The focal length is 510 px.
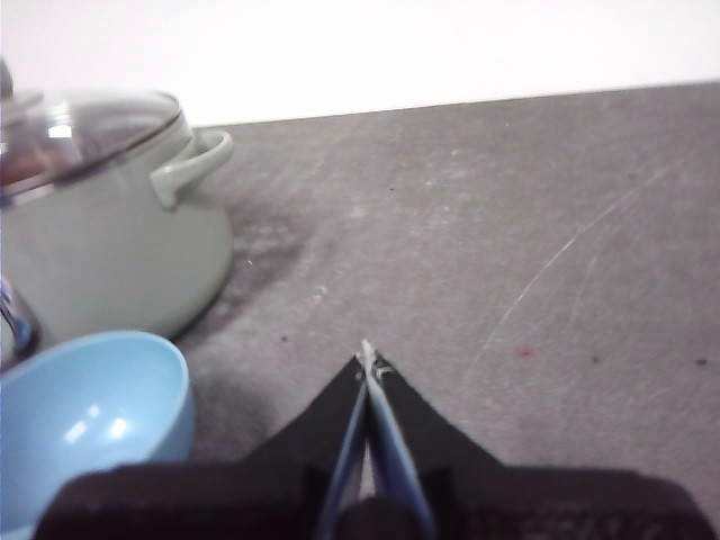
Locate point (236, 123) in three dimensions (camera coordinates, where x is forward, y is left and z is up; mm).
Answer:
(841, 219, 241)

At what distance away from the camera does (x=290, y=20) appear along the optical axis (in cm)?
72.6

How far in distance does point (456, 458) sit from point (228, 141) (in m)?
0.299

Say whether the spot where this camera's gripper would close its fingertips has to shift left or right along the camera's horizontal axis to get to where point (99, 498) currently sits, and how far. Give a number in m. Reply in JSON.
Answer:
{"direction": "left", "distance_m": 0.028}

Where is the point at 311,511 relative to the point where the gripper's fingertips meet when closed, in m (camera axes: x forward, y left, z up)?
(-0.072, 0.007, -0.004)

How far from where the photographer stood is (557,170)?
1.634 ft

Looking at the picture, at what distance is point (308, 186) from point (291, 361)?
0.939 feet

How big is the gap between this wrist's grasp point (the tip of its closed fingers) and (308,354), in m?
0.204

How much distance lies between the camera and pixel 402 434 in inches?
3.48

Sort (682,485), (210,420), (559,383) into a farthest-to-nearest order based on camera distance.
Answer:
(210,420) > (559,383) > (682,485)

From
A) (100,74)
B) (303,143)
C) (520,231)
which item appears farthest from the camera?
(100,74)

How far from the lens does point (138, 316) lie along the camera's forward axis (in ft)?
1.039

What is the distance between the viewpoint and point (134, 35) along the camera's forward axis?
79.0 cm

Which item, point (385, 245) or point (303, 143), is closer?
point (385, 245)

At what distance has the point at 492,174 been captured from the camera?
516 mm

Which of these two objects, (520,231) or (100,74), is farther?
(100,74)

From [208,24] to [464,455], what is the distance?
0.818 meters

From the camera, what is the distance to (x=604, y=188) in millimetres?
450

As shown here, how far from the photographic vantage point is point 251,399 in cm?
30.6

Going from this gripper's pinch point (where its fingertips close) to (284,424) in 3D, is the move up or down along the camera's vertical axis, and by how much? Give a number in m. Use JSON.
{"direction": "down", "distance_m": 0.062}

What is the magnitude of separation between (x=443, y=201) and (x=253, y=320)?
0.709 ft

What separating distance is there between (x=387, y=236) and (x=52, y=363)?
0.265 m

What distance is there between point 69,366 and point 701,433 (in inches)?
12.84

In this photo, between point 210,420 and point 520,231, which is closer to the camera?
point 210,420

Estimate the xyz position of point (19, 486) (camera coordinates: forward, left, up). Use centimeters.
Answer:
(25.7, 17.7, -11.1)

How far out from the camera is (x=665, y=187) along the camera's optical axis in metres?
0.434

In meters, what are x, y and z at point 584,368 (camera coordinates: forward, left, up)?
(0.283, -0.120, -0.056)
